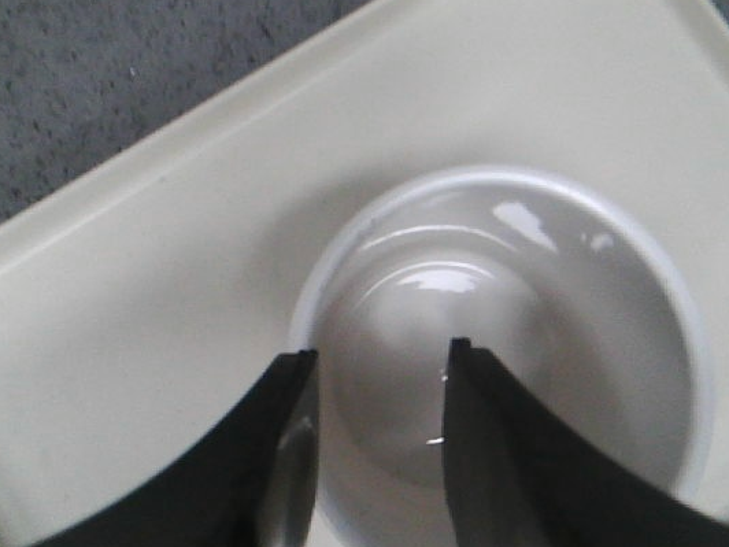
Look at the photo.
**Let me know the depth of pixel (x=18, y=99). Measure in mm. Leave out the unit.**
238

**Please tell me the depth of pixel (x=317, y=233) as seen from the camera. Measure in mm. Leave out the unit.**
235

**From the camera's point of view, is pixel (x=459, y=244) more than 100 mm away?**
yes

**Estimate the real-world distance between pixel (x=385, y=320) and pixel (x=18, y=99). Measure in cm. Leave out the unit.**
15.0

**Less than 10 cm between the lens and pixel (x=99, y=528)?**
yes

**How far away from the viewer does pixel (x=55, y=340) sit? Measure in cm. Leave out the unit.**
22.7

